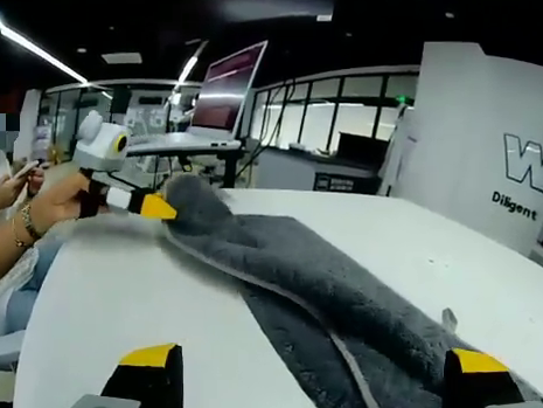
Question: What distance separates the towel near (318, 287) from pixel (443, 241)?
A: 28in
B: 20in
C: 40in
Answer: B

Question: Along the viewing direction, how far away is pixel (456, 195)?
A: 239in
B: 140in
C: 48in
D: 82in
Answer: D

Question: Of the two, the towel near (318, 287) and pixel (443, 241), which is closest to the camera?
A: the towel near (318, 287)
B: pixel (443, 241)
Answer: A

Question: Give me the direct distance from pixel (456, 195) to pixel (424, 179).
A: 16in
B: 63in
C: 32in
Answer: A

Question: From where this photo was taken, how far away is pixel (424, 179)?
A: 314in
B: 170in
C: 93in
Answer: C

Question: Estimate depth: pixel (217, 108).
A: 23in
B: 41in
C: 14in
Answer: A

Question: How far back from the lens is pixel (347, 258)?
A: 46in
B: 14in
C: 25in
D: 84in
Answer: B

